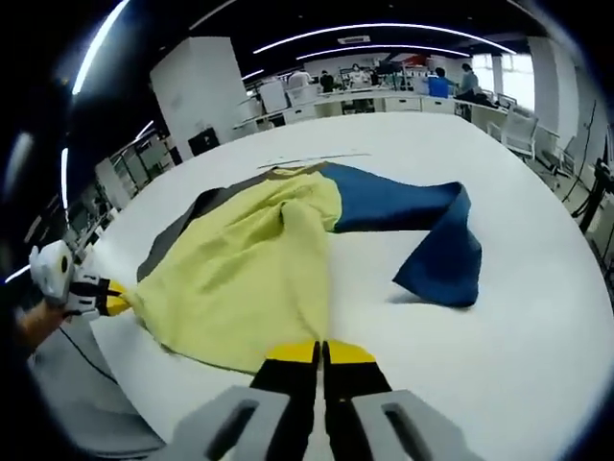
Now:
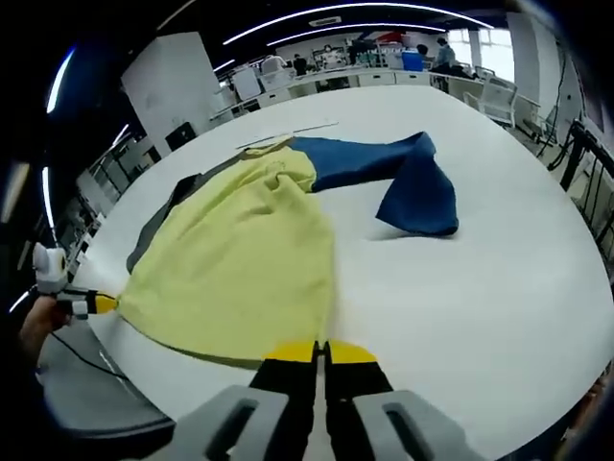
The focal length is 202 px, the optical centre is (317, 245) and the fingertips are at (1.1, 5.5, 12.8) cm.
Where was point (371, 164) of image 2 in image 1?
[404, 212]
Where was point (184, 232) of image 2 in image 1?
[202, 246]
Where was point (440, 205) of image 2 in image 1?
[464, 271]
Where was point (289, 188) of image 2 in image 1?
[311, 222]
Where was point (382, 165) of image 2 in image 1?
[415, 213]
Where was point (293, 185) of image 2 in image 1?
[315, 219]
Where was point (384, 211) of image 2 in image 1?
[403, 274]
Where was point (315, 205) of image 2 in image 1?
[333, 246]
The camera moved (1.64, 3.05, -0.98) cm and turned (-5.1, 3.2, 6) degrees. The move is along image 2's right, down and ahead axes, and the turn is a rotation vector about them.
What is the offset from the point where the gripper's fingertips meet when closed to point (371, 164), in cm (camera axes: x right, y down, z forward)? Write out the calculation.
Match in image 1: (404, 212)
Lens distortion: too large to triangulate
Estimated depth ≈ 23.8 cm
Right of the camera ≈ 6.9 cm
Down from the camera ≈ -10.4 cm
Offset = (right, down, depth) - fingertips = (6.9, -10.4, 23.8) - (1.1, 5.5, 12.8) = (5.8, -15.9, 11.0) cm
Would closing now pinch that exact spot? no
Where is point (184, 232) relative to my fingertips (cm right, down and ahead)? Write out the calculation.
Match in image 1: (202, 246)
Lens distortion: too large to triangulate
Estimated depth ≈ 26.3 cm
Right of the camera ≈ -20.6 cm
Down from the camera ≈ -2.0 cm
Offset = (right, down, depth) - fingertips = (-20.6, -2.0, 26.3) - (1.1, 5.5, 12.8) = (-21.7, -7.5, 13.5) cm
Would closing now pinch that exact spot? no
